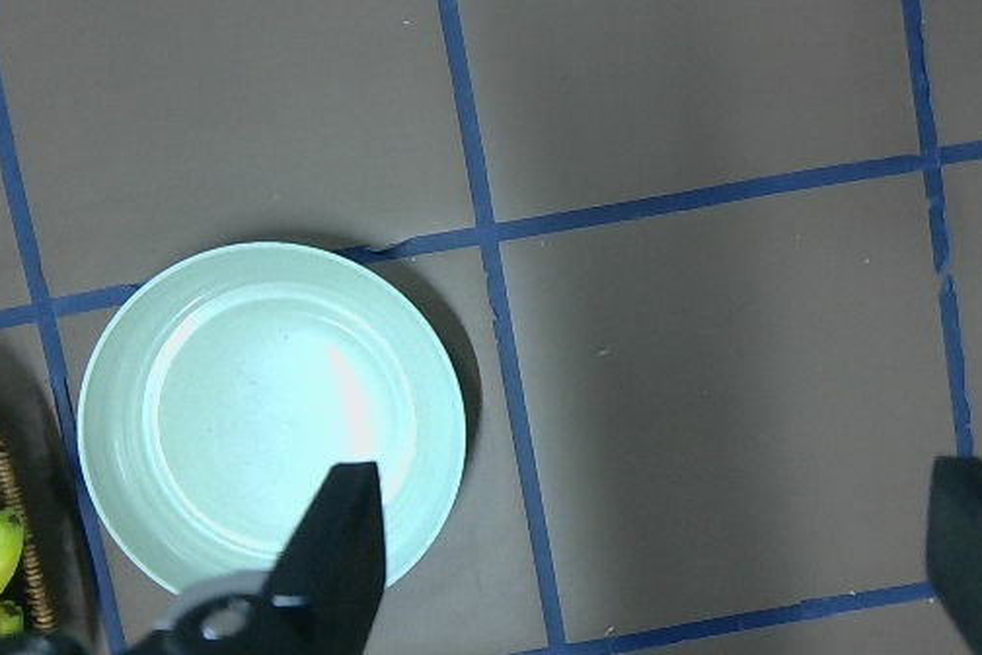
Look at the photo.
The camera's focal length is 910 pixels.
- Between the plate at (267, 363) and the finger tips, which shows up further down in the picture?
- In the picture, the finger tips appear further down.
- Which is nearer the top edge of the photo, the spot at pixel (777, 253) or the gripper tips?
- The spot at pixel (777, 253) is nearer the top of the photo than the gripper tips.
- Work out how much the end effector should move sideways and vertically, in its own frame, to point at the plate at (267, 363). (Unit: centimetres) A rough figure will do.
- Go 18 centimetres to the left and 8 centimetres down.
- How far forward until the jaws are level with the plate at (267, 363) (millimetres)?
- 292 millimetres more.
